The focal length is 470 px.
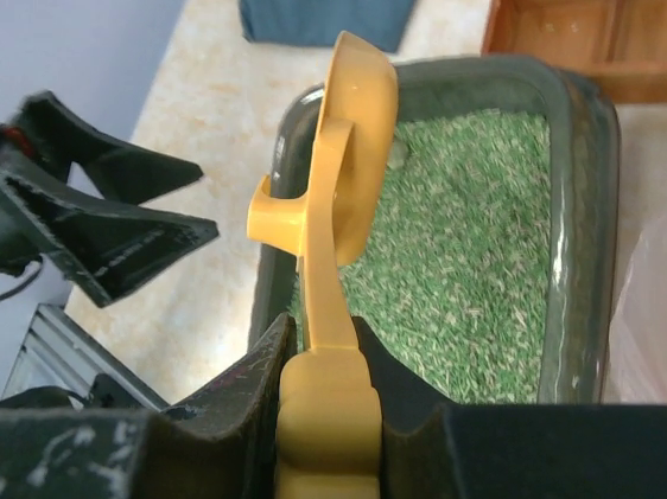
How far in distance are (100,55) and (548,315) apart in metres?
0.698

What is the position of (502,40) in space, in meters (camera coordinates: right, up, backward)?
(0.138, 0.170, -0.379)

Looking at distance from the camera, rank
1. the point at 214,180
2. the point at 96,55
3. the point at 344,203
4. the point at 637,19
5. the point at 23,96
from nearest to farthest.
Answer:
1. the point at 344,203
2. the point at 637,19
3. the point at 214,180
4. the point at 23,96
5. the point at 96,55

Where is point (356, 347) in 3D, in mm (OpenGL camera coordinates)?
(5, -20, -96)

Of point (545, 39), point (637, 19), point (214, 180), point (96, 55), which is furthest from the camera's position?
point (96, 55)

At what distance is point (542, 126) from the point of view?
35.5 centimetres

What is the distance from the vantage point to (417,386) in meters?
0.087

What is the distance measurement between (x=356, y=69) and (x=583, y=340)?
18.9 cm

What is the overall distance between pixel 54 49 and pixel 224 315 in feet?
1.461

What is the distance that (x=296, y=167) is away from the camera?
14.86 inches

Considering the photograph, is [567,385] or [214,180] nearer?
[567,385]

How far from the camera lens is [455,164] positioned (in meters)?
0.399

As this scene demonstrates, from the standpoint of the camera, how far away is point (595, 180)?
25.9 centimetres

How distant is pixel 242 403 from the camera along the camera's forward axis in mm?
77

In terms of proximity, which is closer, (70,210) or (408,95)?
(70,210)

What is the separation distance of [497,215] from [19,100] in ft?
2.044

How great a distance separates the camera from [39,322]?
2.324ft

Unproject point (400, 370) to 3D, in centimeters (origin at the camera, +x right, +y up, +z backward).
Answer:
(1.4, -2.5, -9.6)

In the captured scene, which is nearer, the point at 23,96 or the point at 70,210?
the point at 70,210

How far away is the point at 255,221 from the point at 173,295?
1.463ft

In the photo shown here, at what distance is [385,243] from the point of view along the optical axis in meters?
0.413

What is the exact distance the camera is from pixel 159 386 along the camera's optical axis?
54.4 cm

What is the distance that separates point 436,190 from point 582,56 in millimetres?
153
